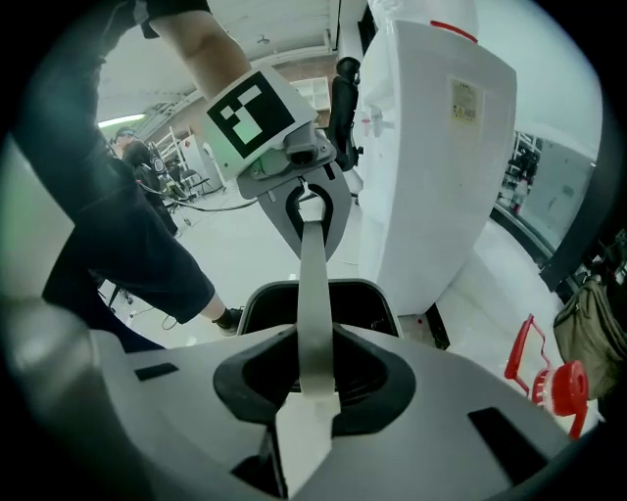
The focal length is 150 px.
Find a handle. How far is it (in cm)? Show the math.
Pixel: (314, 284)
Opposite edges: (297, 309), (330, 308)
Size in pixels = √((330 - 297)² + (309 - 308)²) = 33 px
Physical size ≈ 2.4 cm
Distance = focal length · physical size / size in pixels = 150 · 2.4 / 33 = 10.9 cm
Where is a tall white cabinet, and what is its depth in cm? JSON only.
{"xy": [431, 157], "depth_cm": 18.8}
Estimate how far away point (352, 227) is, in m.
1.084
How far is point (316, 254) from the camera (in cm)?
13.0
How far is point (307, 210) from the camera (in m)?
1.337
